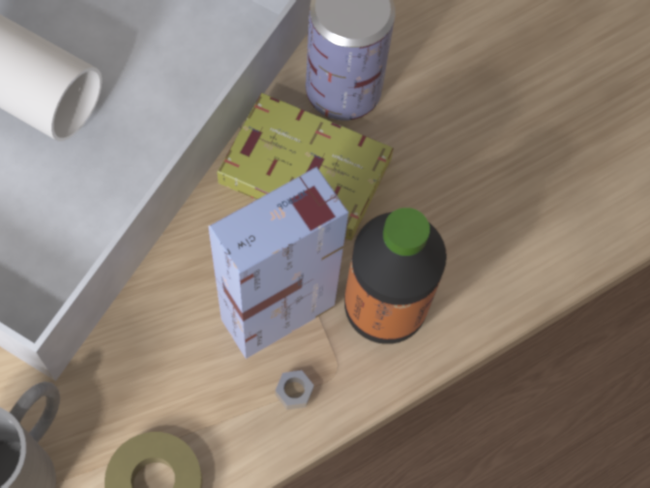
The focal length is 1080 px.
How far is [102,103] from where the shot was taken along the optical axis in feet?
3.029

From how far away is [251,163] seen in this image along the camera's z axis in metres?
0.885

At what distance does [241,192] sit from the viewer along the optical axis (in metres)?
0.896

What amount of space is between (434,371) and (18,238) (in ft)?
1.148

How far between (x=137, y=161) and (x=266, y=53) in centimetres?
14.0

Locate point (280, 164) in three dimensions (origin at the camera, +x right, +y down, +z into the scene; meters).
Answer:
(-0.037, -0.065, 0.886)

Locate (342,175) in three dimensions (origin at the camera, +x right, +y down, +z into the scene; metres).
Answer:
(0.015, -0.056, 0.884)

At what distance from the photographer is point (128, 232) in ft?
2.648

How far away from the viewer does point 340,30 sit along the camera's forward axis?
0.822m

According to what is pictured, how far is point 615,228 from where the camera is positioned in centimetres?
90.2

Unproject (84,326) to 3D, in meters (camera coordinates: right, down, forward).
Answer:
(-0.184, 0.063, 0.826)

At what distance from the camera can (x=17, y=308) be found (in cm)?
84.8

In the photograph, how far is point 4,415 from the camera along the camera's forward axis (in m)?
0.716

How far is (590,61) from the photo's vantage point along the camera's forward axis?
96.5 centimetres

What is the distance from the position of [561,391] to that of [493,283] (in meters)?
0.792

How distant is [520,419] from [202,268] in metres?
0.857

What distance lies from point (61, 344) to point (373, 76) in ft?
1.060
